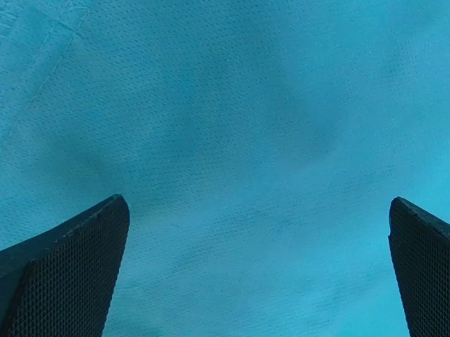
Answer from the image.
* **the cloth at [311, 51] side-to-side offset from the jaws:** right 18 mm
* **the cloth at [311, 51] depth along approach from the jaw tips:** 47 mm
